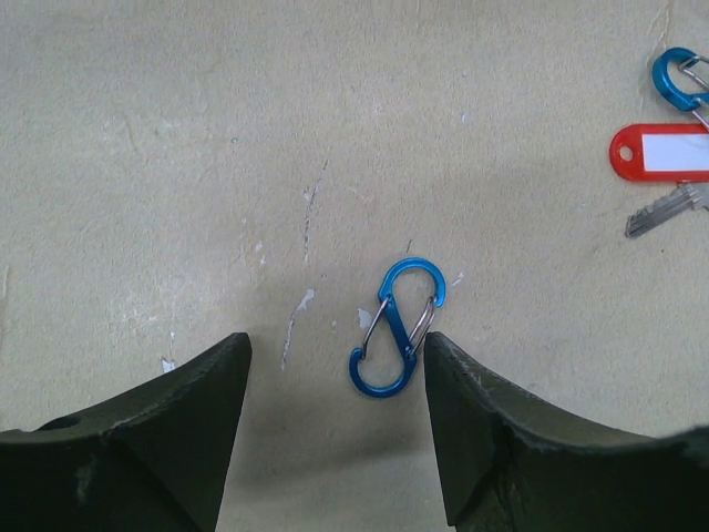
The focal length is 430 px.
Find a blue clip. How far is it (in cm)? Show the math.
Pixel: (407, 343)
Endpoints: (368, 395), (426, 261)
Size in pixels = √((426 - 368)² + (395 - 261)²) = 146 px
True size ≈ 5.2 cm
Depth = focal length · true size / size in pixels = 430 · 5.2 / 146 = 15.3 cm
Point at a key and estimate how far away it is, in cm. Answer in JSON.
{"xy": [688, 196], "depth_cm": 16.4}
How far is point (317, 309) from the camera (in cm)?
15.5
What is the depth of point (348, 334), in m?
0.155
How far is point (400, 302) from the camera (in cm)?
15.6
